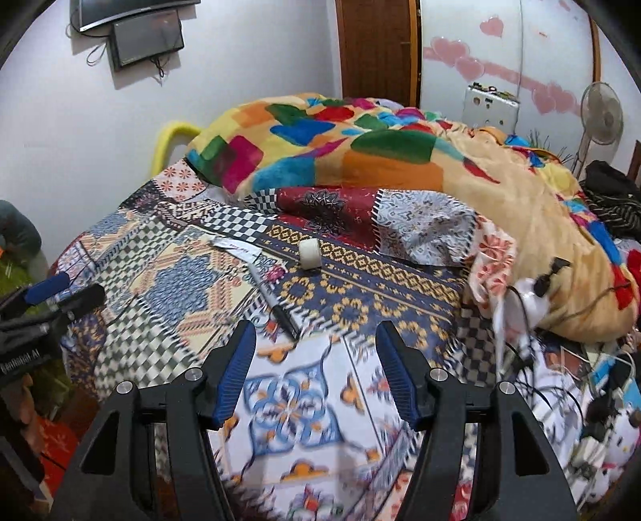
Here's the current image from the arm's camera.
Query: camera to the point at (449, 391) distance pls
Options: 3cm | 6cm
Result: 6cm
Query: Report the depth value at the point at (331, 291).
Options: 20cm | 13cm | 30cm | 9cm
Result: 30cm
Query: Which lies at a shorter distance from the camera: the point at (331, 422) or the point at (269, 127)?
Options: the point at (269, 127) | the point at (331, 422)
Result: the point at (331, 422)
Query: Say whether the point at (523, 221) is located less than 14cm from the camera that shot this.
Options: Yes | No
Result: No
